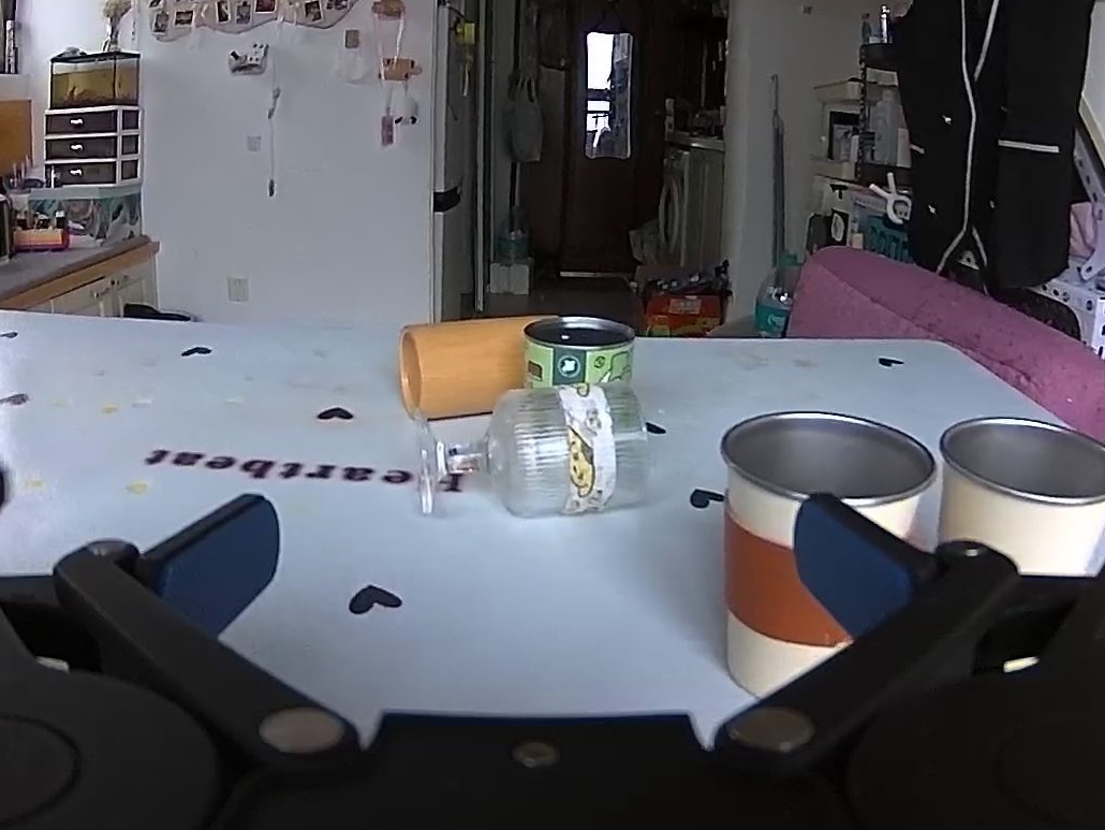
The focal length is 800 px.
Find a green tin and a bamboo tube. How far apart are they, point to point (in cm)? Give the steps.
Green tin: at (580, 353), depth ≈ 51.3 cm
Bamboo tube: at (468, 364), depth ≈ 58.5 cm
Offset in the image plane ≈ 8.0 cm
Depth offset = 58.5 - 51.3 = 7.2 cm
Distance = √(offset in the image plane² + depth offset²) = √(8.0² + 7.2²) = 10.8 cm
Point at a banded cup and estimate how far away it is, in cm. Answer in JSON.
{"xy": [764, 578], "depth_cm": 28.0}
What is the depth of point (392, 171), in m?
2.764
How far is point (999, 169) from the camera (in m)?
0.901
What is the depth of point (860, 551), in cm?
10.4
